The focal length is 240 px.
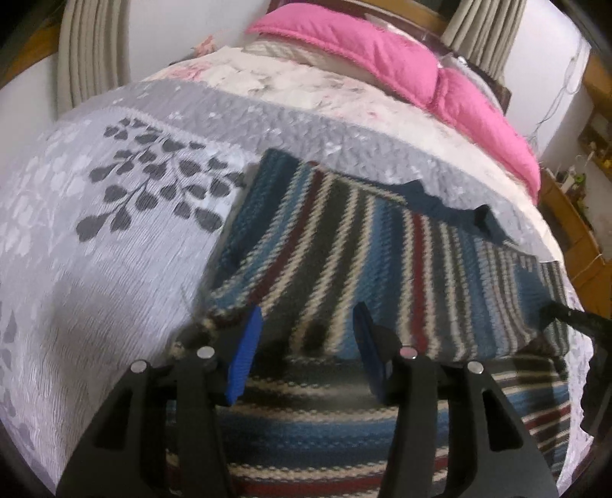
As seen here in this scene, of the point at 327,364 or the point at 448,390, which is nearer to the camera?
the point at 448,390

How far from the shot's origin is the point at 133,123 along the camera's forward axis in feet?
0.620

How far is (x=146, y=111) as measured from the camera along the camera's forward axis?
0.704 feet

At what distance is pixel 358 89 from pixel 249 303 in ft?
2.000

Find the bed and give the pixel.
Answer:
(96, 268)

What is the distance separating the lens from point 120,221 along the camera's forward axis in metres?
0.134

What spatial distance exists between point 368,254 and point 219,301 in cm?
11.7

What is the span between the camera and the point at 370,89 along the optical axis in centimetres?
55.5

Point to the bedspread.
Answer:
(96,230)

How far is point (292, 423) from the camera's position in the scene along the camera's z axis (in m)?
0.105

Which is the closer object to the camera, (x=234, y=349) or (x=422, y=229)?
(x=234, y=349)

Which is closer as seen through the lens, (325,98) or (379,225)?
(379,225)

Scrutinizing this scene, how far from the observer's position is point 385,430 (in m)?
0.109

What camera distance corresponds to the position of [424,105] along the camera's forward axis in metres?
0.601

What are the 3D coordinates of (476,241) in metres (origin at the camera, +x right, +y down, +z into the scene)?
(0.198, -0.012, 0.224)

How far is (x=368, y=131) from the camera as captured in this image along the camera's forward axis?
0.331m

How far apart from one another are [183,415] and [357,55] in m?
0.832

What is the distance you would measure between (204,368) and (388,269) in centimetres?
15.0

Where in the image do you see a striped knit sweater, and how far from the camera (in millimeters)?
[344, 245], 184 millimeters

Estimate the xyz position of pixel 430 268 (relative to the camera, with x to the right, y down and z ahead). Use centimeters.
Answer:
(10.8, 1.5, 18.6)
